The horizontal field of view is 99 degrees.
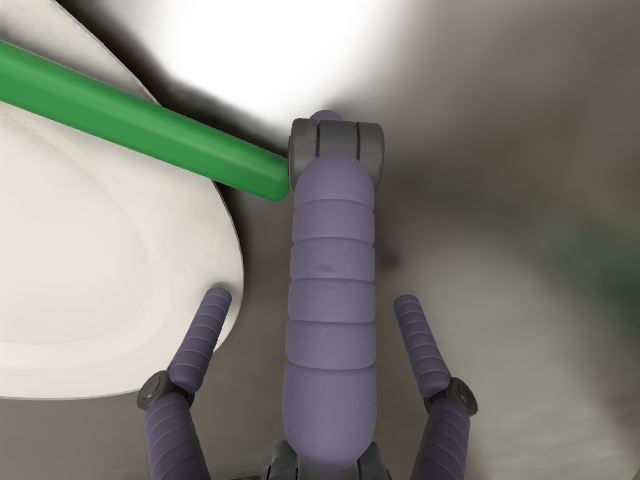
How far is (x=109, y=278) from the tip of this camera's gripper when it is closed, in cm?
11.6

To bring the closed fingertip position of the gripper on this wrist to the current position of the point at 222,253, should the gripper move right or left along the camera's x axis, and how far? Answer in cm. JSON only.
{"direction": "left", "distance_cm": 4.6}

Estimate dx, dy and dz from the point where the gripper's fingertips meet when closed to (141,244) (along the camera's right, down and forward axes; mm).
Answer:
(-88, -5, 6)

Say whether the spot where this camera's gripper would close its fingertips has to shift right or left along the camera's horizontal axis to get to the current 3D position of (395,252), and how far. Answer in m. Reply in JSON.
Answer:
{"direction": "right", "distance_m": 0.043}

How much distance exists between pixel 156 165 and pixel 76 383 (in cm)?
18.6

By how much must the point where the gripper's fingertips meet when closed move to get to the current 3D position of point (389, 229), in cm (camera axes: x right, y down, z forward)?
(3.7, -1.3, 0.8)

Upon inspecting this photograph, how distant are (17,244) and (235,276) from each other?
10.4 cm

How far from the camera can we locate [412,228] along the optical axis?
0.14 metres

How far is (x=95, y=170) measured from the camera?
0.11 m

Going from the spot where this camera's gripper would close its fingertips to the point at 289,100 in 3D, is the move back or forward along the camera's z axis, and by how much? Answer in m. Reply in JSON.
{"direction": "back", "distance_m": 0.027}

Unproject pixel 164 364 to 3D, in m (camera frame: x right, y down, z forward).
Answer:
(-0.105, 0.084, 0.185)

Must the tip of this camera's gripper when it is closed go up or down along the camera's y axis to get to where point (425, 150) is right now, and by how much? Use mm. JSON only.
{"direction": "up", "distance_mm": 45}

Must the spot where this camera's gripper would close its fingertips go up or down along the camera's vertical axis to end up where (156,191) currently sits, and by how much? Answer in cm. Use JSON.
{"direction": "up", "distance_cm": 2.7}

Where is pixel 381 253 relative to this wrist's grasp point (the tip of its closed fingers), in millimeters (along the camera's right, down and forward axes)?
(35, 0, 17)

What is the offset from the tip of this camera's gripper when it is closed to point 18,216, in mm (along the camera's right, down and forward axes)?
(-134, -18, -8)

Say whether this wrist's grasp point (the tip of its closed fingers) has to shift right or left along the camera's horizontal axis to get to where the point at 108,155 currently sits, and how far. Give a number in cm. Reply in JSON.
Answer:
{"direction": "left", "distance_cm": 7.8}

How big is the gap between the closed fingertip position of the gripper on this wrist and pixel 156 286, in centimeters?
9.3

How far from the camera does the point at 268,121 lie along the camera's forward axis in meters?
0.11

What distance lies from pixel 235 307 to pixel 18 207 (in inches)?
4.18

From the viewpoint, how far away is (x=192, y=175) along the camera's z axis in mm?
108
